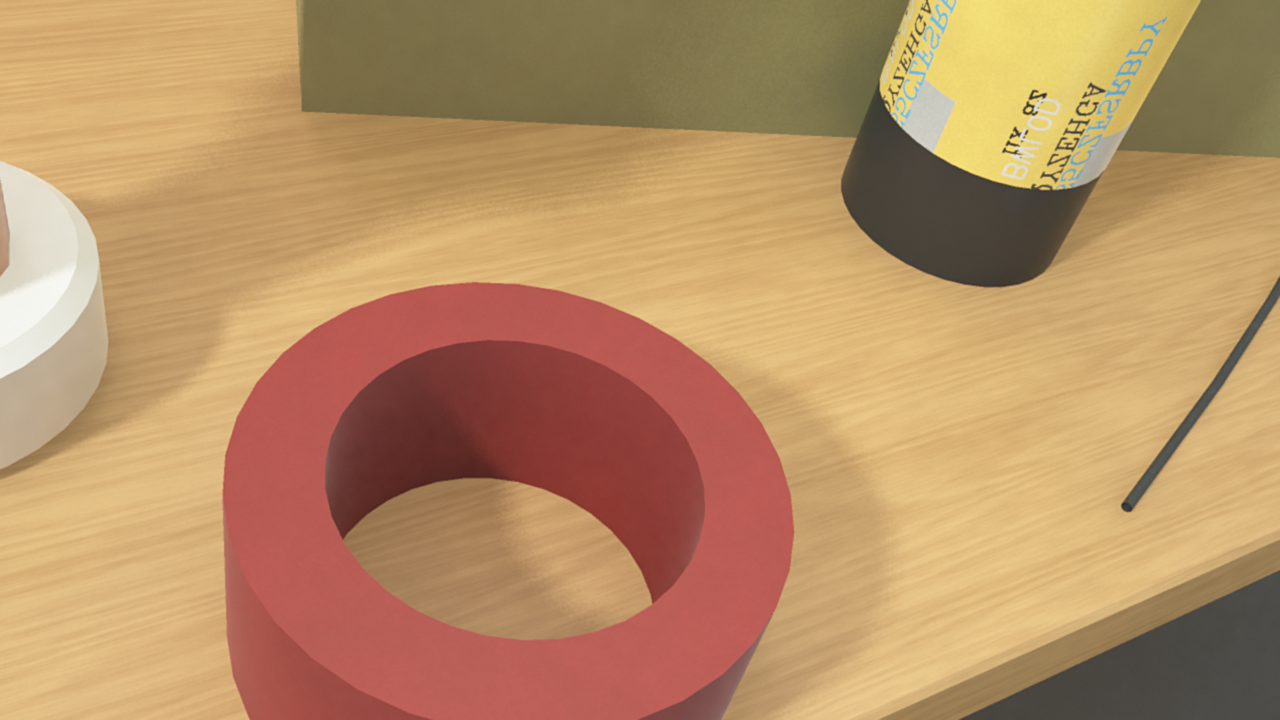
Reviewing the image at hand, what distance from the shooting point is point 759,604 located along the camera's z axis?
0.249 m

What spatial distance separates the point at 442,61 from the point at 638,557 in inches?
7.06

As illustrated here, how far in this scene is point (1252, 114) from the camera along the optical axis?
0.492 m

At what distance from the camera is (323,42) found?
389 mm

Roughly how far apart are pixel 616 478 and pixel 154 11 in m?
0.243

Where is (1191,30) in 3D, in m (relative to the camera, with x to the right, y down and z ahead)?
(0.194, -0.116, 0.455)

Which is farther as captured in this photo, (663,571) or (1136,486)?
(1136,486)

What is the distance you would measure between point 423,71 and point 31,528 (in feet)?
0.613

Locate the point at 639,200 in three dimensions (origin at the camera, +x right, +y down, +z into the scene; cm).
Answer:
(0.0, -5.0, 40.9)

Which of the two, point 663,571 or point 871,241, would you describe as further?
point 871,241

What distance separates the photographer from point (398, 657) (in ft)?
0.739

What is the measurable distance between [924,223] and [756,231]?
5.2 centimetres

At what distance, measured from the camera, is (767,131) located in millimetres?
449

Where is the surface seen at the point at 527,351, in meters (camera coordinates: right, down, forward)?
(-0.025, -0.002, 0.288)

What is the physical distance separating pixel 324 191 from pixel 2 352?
0.414 ft

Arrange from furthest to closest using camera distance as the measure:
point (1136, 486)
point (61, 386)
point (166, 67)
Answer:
point (166, 67), point (1136, 486), point (61, 386)

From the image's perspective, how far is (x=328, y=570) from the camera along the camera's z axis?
0.234 m

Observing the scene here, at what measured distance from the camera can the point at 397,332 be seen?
0.280 metres

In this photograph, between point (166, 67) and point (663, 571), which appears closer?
point (663, 571)

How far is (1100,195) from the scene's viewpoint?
466 millimetres

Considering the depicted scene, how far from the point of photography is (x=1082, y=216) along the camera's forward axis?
0.454 metres

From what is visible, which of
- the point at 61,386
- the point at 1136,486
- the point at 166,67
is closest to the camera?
the point at 61,386
